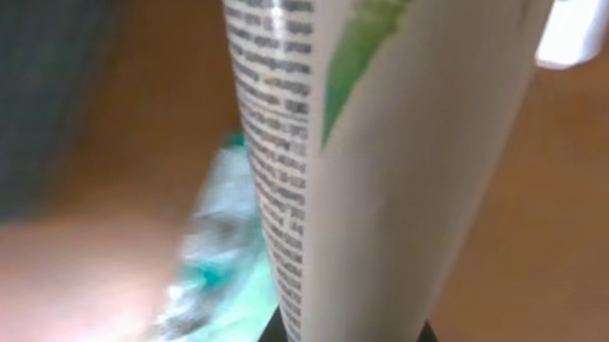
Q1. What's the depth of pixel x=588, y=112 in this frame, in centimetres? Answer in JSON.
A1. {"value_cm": 34.3}

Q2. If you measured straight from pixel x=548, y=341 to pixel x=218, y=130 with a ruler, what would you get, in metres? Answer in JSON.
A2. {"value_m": 0.360}

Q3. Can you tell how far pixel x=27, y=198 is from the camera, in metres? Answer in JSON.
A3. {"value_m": 0.598}

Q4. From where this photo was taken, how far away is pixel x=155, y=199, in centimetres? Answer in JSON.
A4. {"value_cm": 52.1}

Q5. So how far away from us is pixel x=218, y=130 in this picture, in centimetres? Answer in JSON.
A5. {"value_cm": 50.3}

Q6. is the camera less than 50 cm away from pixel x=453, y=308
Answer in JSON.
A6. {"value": true}

